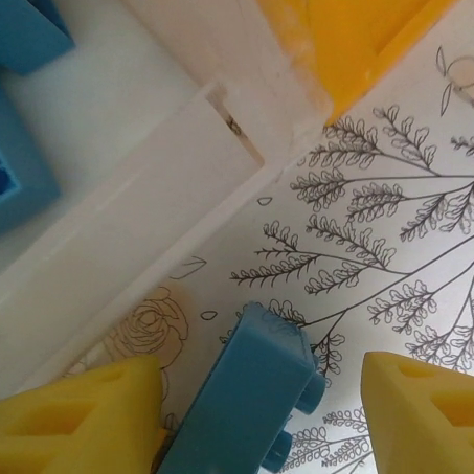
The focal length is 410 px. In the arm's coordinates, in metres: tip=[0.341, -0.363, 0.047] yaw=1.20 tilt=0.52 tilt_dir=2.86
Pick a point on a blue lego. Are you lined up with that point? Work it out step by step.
Blue lego: pixel (263, 377)
Where the gripper would land: (261, 372)
Gap right in the image ~ 0.001 m
Gap up in the image ~ 0.000 m
Image right, in the arm's axes = (cos(yaw), sin(yaw)) = (cos(1.20), sin(1.20)) = (0.362, 0.932)
Image up, in the arm's axes = (-sin(yaw), cos(yaw)) = (-0.932, 0.362)
Move = gap right * image right + gap up * image up = 0.001 * (0.362, 0.932) + 0.000 * (-0.932, 0.362) = (0.000, 0.001) m
New position = tip + move = (0.341, -0.363) + (0.000, 0.001) = (0.341, -0.362) m
Length of the move = sqrt(0.000**2 + 0.001**2) = 0.001 m
Lined up (within 0.02 m)? 0.001 < 0.02, so yes
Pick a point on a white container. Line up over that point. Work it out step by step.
White container: pixel (130, 128)
Where the gripper would land: (261, 372)
Gap right in the image ~ -0.039 m
Gap up in the image ~ 0.065 m
Image right, in the arm's axes = (cos(yaw), sin(yaw)) = (cos(1.20), sin(1.20)) = (0.362, 0.932)
Image up, in the arm's axes = (-sin(yaw), cos(yaw)) = (-0.932, 0.362)
Move = gap right * image right + gap up * image up = -0.039 * (0.362, 0.932) + 0.065 * (-0.932, 0.362) = (-0.075, -0.013) m
New position = tip + move = (0.341, -0.363) + (-0.075, -0.013) = (0.266, -0.376) m
Length of the move = sqrt((-0.075)**2 + (-0.013)**2) = 0.076 m
Lined up already (within 0.02 m)? 0.076 >= 0.02, so no
